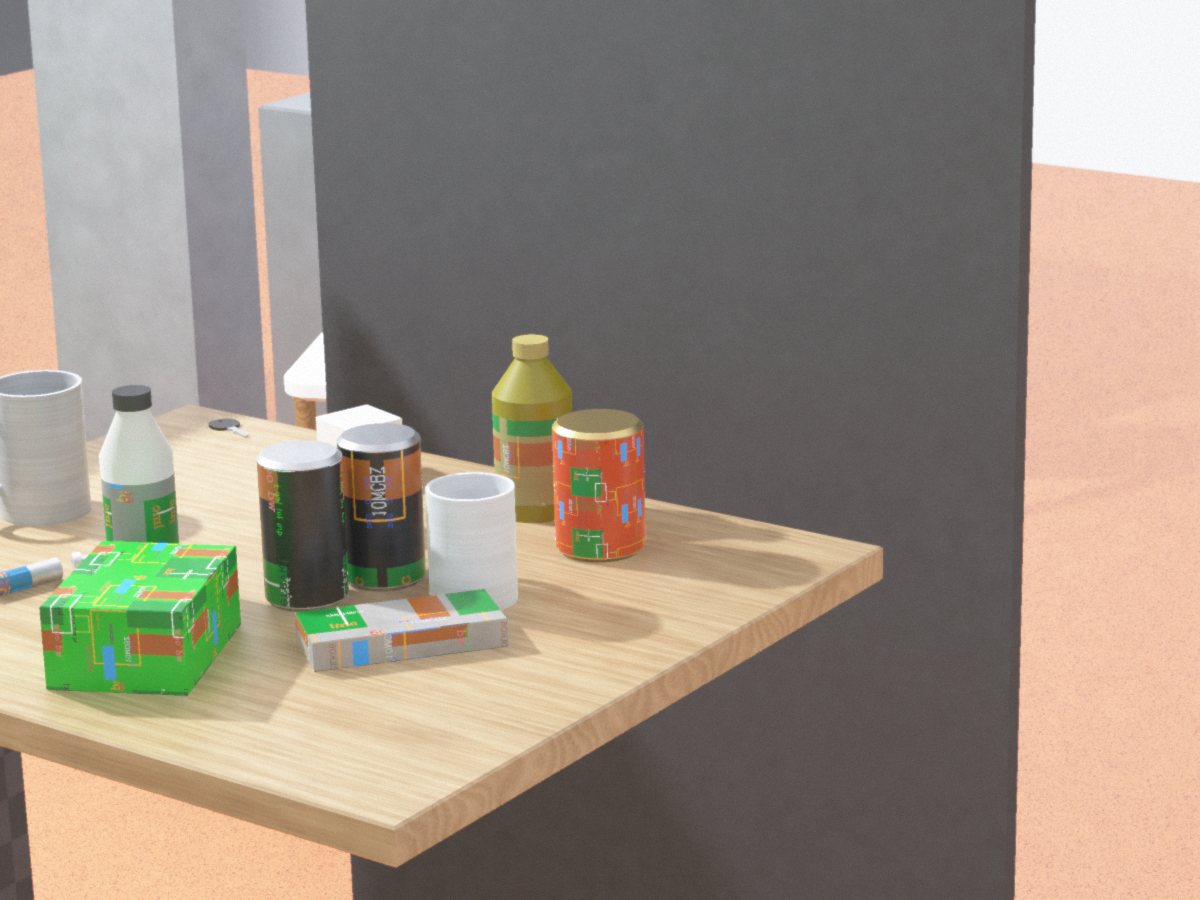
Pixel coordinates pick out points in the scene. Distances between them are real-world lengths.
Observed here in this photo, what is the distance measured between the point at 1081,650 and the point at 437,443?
1.408m

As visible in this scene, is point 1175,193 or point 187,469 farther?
point 1175,193

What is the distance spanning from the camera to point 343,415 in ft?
8.517

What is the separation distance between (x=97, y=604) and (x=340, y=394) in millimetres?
892

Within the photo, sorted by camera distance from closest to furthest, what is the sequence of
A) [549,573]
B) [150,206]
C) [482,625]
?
[482,625]
[549,573]
[150,206]

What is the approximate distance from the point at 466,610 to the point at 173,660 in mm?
231

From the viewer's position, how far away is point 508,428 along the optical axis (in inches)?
96.71

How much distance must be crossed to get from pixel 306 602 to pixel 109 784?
149.2 centimetres

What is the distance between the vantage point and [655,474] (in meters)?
2.790

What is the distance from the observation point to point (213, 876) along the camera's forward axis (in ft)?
11.274

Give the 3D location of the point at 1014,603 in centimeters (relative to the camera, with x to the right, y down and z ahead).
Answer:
(36.7, 13.6, 260.2)

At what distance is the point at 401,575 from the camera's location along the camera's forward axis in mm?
2324

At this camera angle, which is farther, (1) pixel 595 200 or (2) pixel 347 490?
(1) pixel 595 200

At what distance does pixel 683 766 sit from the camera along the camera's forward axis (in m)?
2.866

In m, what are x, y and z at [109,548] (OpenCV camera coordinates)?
(-0.375, 0.075, 2.244)

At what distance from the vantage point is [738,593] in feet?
7.568

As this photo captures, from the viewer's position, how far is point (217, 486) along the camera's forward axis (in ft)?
8.487
